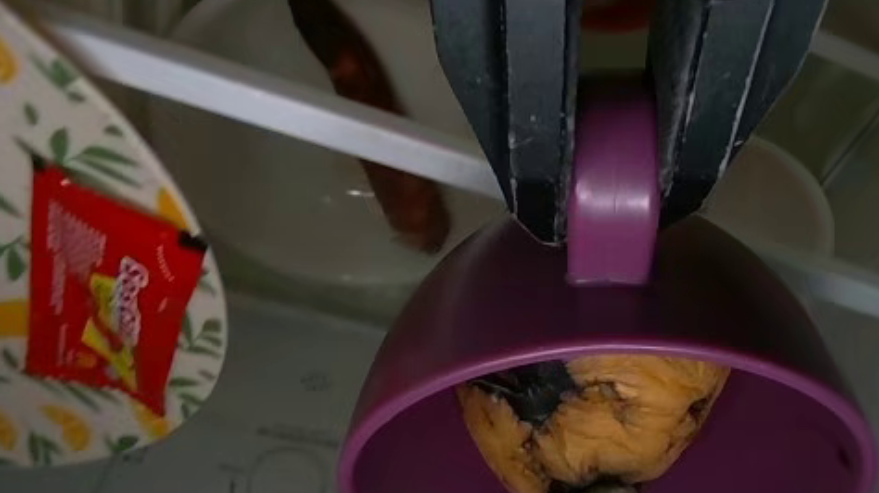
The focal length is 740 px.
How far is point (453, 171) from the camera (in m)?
0.167
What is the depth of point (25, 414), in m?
0.237
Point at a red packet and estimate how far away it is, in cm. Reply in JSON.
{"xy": [115, 269], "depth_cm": 18.7}
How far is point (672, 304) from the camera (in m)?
0.095
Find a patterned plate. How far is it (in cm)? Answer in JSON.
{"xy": [15, 99], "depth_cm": 15.3}
